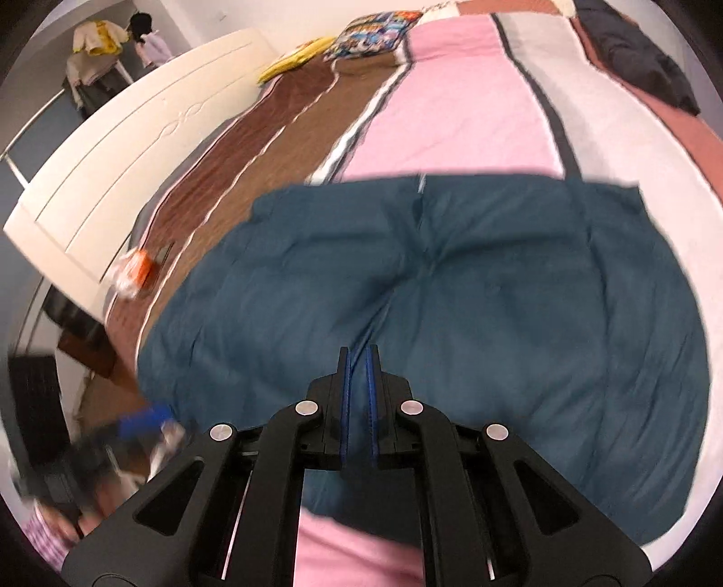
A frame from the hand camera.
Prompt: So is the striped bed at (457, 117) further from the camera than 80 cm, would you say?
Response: no

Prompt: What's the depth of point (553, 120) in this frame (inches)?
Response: approx. 13.1 in

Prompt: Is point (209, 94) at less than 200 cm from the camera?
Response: yes

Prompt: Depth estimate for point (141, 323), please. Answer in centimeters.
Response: approx. 44.3 cm

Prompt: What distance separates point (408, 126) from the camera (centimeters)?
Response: approx. 45.7 cm

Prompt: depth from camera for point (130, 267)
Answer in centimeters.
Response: approx. 51.4 cm

